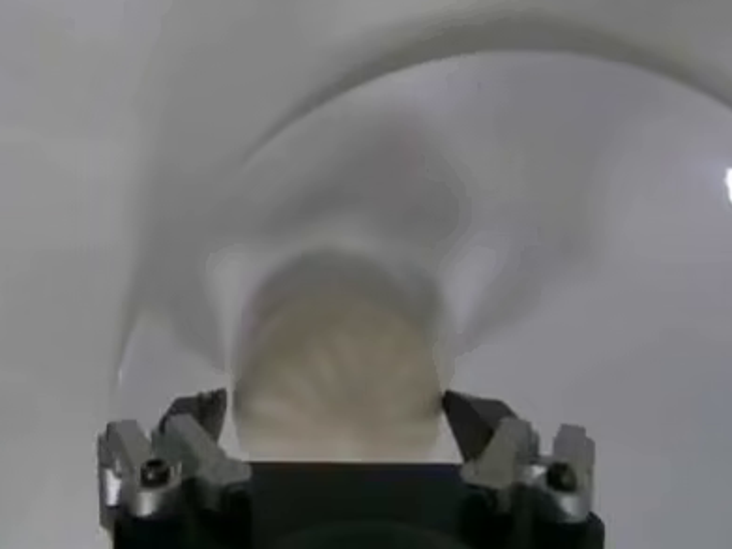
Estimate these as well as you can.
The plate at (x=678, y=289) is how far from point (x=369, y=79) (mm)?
approx 156 mm
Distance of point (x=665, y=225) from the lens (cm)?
Estimated at 26.3 cm.
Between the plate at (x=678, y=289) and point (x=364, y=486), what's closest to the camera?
point (x=364, y=486)
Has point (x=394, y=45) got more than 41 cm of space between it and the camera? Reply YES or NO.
NO
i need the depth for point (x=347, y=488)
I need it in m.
Roughly 0.155 m from the viewpoint.
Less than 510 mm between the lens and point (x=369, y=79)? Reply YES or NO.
YES
